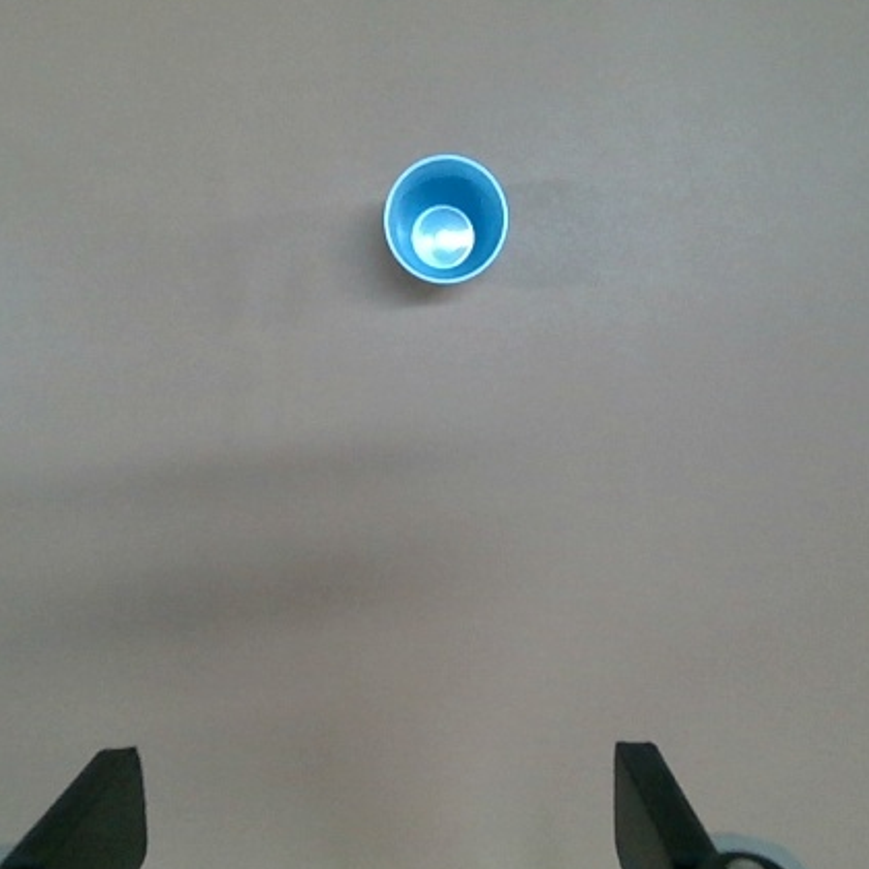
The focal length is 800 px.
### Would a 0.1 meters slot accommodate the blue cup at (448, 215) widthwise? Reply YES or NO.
YES

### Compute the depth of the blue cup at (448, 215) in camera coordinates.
Roughly 0.60 meters

